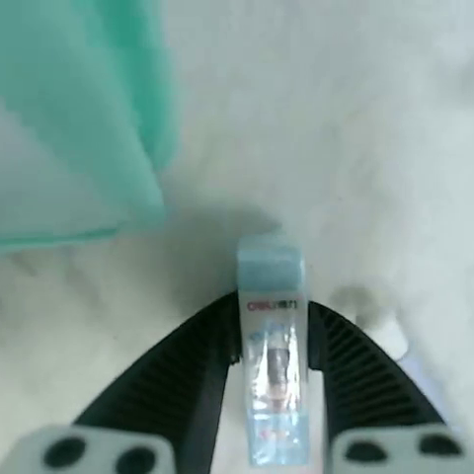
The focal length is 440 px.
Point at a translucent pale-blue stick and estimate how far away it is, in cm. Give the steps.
Position in the image: (275, 386)
Endpoints: (242, 353), (308, 350)
Size in the image = √((308 − 242)² + (353 − 350)²) = 66 px
Actual size ≈ 1.9 cm
Depth = focal length × actual size ÷ size in the image = 440 × 1.9 ÷ 66 = 12.7 cm
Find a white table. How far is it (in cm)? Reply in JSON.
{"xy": [433, 148], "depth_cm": 14.6}
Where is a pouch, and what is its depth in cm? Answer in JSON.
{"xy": [58, 110], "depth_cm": 14.0}
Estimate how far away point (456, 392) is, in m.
0.170
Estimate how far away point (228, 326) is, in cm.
12.2
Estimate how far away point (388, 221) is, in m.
0.152
